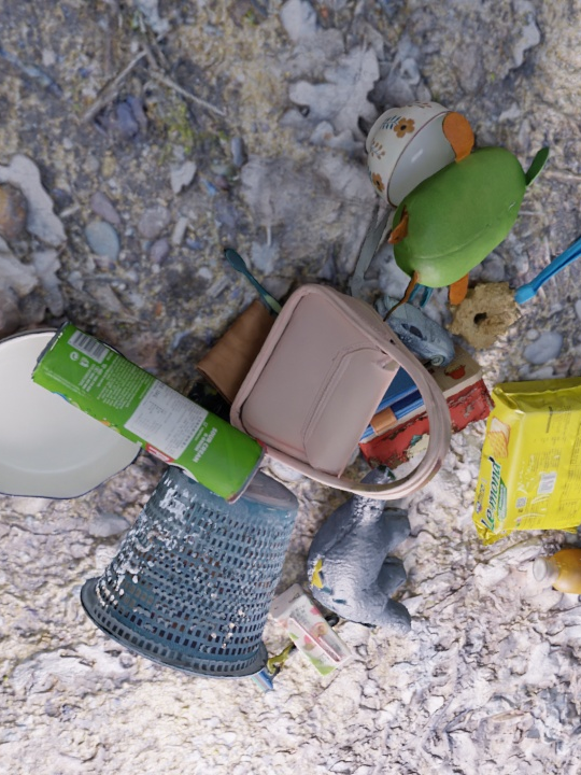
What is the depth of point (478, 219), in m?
0.988
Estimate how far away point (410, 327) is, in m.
1.117
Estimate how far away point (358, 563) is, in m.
1.194
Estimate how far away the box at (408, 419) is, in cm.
117.6
